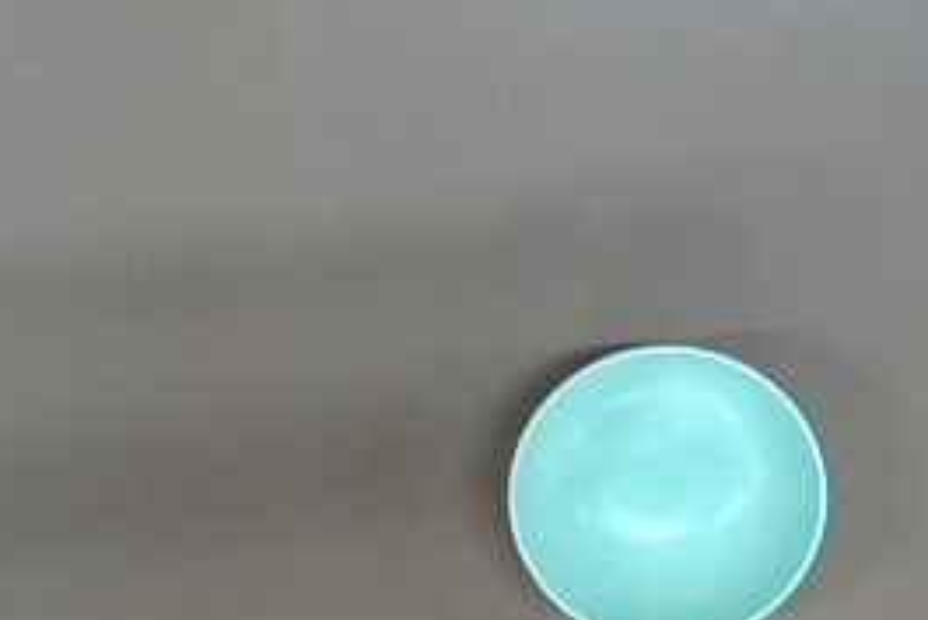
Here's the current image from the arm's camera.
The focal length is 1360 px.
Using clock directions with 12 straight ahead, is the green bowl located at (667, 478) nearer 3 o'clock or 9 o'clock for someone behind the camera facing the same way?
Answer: 3 o'clock.
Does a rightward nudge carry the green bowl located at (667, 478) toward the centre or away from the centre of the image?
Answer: Away from the centre.
